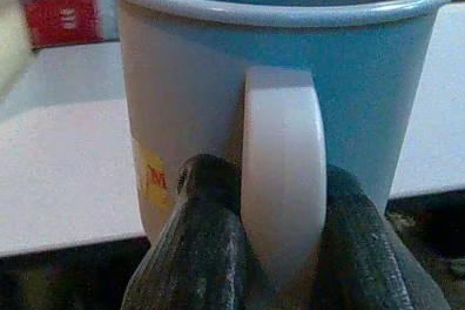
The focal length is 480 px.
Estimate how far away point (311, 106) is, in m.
0.077
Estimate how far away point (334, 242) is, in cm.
6.7
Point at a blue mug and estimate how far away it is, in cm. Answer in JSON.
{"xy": [278, 80], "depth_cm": 8.2}
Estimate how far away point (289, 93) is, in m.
0.079
